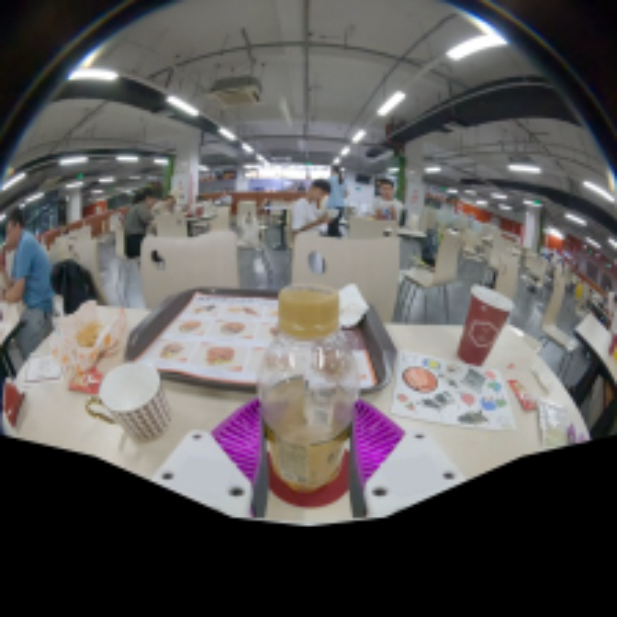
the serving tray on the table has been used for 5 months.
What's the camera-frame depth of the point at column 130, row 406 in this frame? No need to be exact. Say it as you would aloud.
one hundred sixty-eight millimetres
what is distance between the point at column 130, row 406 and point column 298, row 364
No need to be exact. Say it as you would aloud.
one hundred ninety-seven millimetres
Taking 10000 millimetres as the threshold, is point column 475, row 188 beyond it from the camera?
no
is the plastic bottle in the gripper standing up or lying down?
standing upright
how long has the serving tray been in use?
5 months
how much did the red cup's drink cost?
can't tell from the photo
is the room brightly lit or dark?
brightly lit
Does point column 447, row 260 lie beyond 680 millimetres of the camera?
yes
